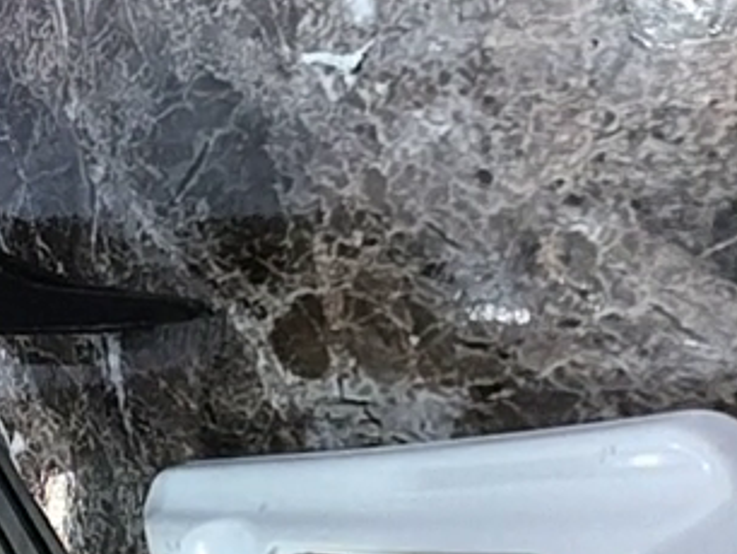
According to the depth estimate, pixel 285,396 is 158 mm from the camera.
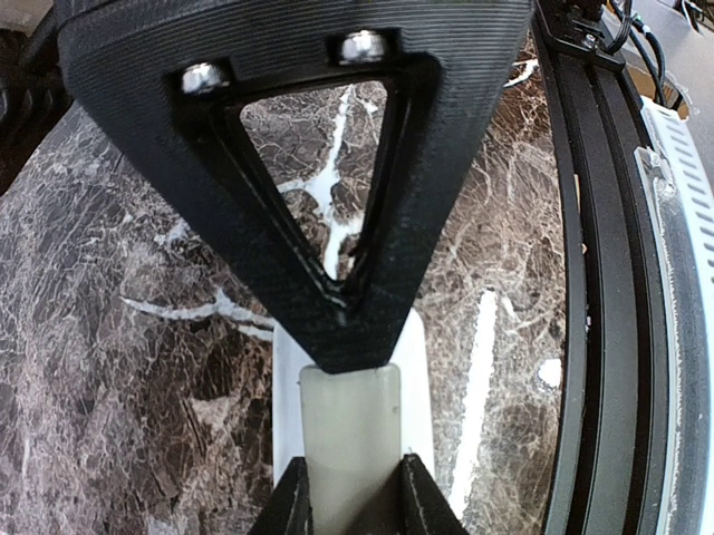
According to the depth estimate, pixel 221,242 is 59 mm from the camera.
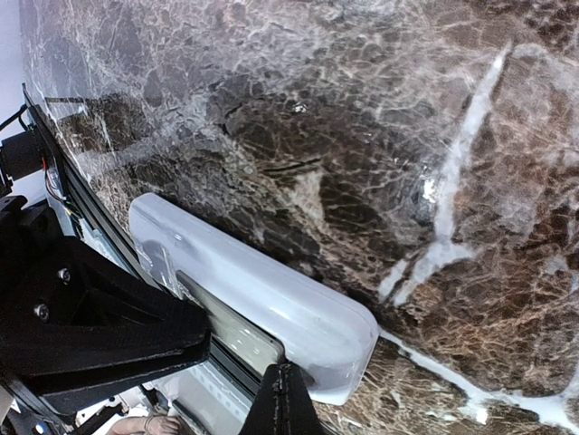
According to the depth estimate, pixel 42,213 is 108 mm from the camera.
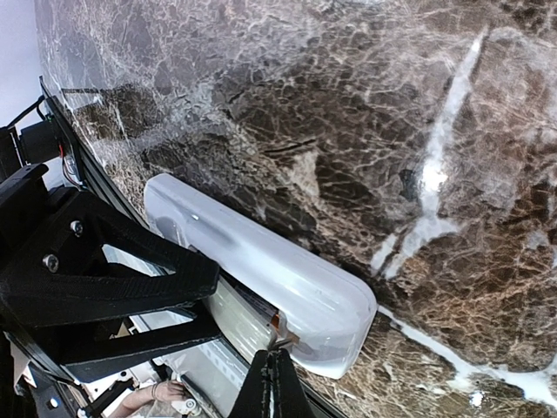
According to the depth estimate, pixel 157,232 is 148 mm from the camera.
